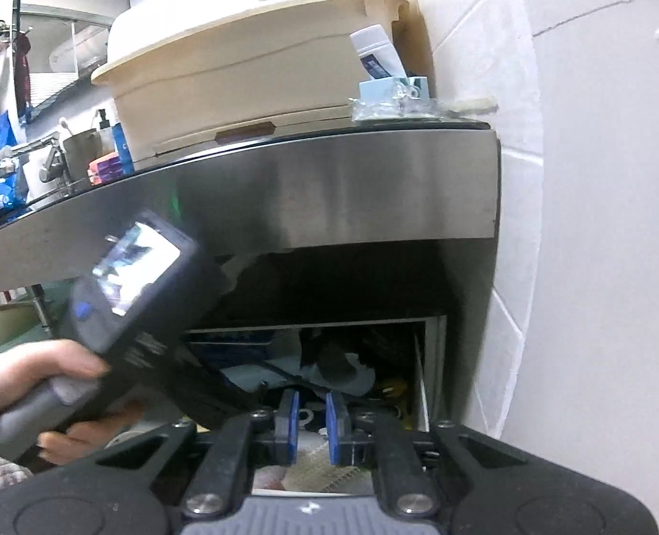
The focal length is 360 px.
> the camera and the point at (472, 49) less than 0.08 m apart?
A: Yes B: No
B
> How far away does the point at (395, 457) sit from the point where this was shot?
A: 0.31 m B: 0.07 m C: 0.14 m
B
> how far away is the point at (490, 171) from the point at (472, 49)
A: 0.21 m B: 0.46 m C: 0.10 m
C
> The point at (68, 442) vs the point at (146, 134): is the first one farther from the camera?
A: Yes B: No
B
> How far does the camera sit from the point at (280, 346)?
A: 0.43 m B: 0.20 m
A
